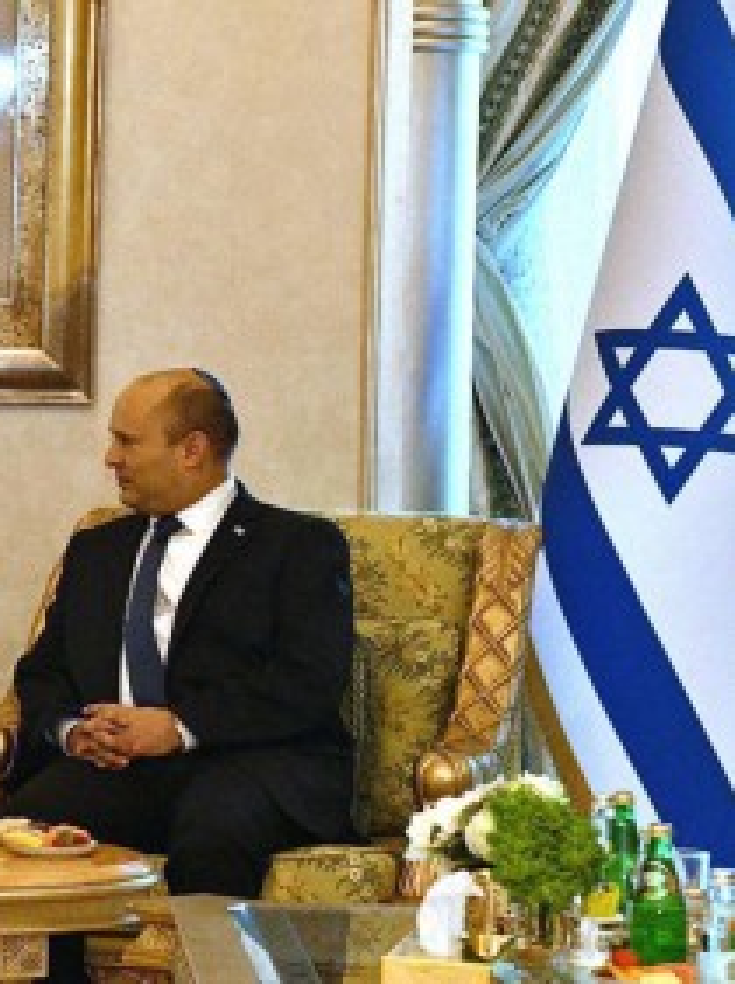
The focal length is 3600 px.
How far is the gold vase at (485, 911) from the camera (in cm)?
447.7
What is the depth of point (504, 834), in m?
4.473
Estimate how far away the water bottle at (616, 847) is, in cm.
459.8
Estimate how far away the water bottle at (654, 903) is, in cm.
431.2
